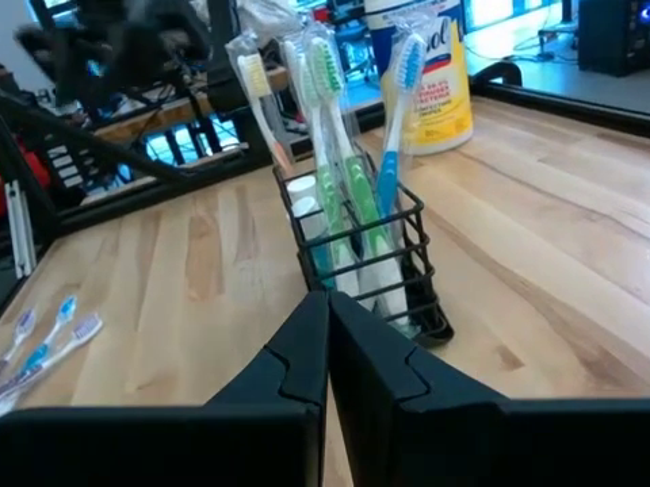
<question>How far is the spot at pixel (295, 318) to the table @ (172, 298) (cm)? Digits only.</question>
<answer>37.6</answer>
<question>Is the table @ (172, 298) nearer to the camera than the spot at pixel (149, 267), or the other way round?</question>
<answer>table @ (172, 298)</answer>
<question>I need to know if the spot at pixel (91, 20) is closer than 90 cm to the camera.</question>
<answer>Yes.</answer>
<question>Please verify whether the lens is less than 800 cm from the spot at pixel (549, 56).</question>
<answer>Yes.</answer>
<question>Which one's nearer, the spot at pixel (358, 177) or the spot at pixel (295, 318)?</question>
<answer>spot at pixel (295, 318)</answer>
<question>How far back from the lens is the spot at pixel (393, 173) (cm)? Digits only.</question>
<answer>27.2</answer>
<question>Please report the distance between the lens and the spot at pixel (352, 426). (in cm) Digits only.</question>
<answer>8.4</answer>
